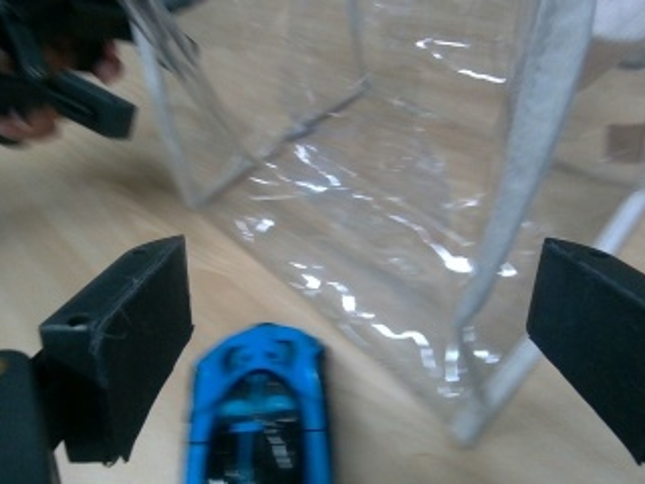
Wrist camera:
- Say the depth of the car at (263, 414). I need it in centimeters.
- 19.5 cm
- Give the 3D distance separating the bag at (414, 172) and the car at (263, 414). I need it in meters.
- 0.205 m
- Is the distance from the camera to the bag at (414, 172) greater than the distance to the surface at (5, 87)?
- Yes
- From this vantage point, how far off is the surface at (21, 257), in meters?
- 0.324 m
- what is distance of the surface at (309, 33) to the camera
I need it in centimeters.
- 51.0 cm
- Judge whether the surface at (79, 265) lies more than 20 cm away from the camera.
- Yes
